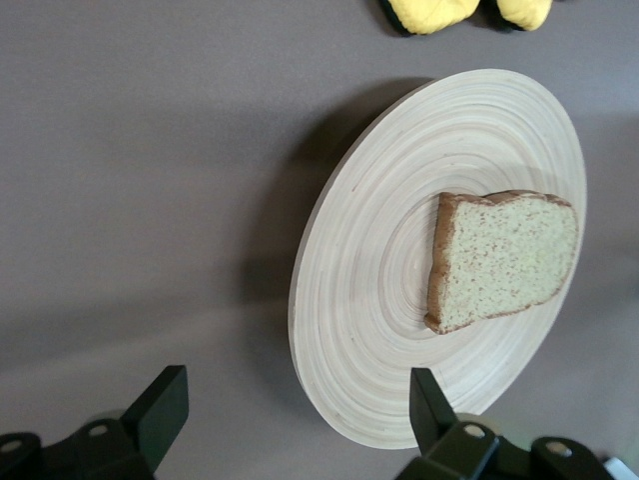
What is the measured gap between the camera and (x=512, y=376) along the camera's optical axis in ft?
1.22

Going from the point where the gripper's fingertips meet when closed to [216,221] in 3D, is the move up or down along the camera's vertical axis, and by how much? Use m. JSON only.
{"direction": "up", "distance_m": 0.076}

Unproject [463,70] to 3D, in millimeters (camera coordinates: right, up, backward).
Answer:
(108, 133, -293)

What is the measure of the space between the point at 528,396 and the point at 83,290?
0.52m

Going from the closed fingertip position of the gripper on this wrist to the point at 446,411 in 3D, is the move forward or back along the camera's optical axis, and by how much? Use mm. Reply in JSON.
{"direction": "back", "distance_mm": 46}

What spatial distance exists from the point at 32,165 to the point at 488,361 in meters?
0.38

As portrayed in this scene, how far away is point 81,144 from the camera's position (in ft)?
0.62

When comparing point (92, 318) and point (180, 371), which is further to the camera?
point (92, 318)

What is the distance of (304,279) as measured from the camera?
0.740 feet

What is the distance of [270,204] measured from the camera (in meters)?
0.25

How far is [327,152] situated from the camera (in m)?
0.26

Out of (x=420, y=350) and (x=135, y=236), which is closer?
(x=135, y=236)

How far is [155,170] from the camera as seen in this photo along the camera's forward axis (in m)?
0.21

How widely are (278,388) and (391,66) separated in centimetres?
24.6

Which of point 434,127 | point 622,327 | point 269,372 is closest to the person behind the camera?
point 434,127

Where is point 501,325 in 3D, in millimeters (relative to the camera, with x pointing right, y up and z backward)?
(169, -76, -363)

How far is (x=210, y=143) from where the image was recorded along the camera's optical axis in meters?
0.22

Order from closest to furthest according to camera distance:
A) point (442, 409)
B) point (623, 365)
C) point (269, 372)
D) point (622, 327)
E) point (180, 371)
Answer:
point (442, 409) < point (180, 371) < point (269, 372) < point (622, 327) < point (623, 365)

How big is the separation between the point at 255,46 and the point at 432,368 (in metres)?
0.29

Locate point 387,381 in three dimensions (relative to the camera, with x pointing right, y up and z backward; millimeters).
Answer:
(53, -111, -314)

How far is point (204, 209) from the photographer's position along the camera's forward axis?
0.747 ft

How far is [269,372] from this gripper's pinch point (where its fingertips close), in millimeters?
128

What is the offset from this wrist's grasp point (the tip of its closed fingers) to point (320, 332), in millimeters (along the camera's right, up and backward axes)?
(9, 5, -89)

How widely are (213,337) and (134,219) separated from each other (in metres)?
0.09

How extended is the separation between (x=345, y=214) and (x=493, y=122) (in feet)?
0.45

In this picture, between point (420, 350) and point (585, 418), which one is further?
point (585, 418)

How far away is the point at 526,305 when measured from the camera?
34.6 cm
